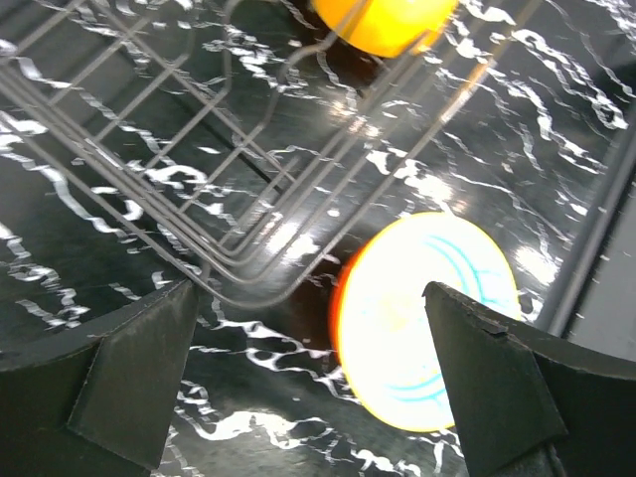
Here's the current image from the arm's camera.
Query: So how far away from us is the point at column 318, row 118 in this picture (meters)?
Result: approx. 0.28 meters
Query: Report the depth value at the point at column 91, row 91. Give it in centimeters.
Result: approx. 24 centimeters
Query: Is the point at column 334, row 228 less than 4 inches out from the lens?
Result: nope
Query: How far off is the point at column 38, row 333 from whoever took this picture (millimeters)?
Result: approx. 221 millimeters
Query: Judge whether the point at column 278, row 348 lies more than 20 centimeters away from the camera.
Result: yep
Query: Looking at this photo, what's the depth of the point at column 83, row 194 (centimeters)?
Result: approx. 23 centimeters
